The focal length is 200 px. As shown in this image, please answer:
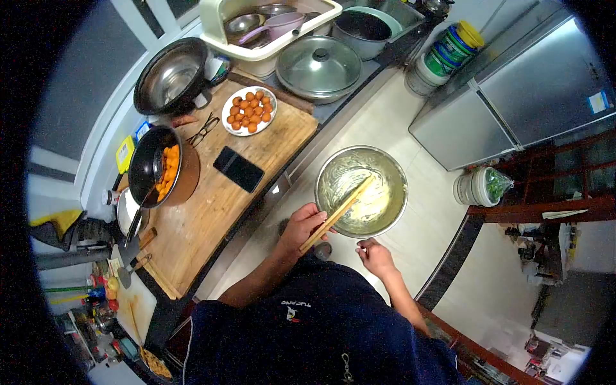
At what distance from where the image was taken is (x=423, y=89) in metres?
1.407

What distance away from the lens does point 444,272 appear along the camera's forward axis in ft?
4.641

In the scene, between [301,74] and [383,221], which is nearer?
[383,221]

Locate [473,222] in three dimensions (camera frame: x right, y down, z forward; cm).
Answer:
(132.7, 23.8, 146.2)

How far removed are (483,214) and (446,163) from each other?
0.626 metres

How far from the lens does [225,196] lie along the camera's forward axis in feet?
1.720

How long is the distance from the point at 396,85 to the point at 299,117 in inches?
56.18

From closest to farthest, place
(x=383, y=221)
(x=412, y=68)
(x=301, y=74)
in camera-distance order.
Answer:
(x=383, y=221) → (x=301, y=74) → (x=412, y=68)

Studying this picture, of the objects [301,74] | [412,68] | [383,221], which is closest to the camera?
[383,221]

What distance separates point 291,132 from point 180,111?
41.0cm

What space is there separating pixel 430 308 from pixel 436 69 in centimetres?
201.8

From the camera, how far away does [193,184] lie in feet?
1.670

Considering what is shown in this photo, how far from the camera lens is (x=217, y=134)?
538mm

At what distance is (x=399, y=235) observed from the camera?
170.5cm

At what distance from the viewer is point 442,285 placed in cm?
139.7

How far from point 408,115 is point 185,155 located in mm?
1659

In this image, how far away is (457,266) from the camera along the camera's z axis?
4.653ft

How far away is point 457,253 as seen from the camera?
142.8cm

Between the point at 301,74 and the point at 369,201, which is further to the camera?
the point at 301,74

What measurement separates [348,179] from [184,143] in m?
0.550

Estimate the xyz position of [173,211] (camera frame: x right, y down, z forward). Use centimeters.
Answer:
(-52.8, 5.0, 50.7)

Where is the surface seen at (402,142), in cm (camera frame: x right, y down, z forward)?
(63.2, -47.4, 158.6)
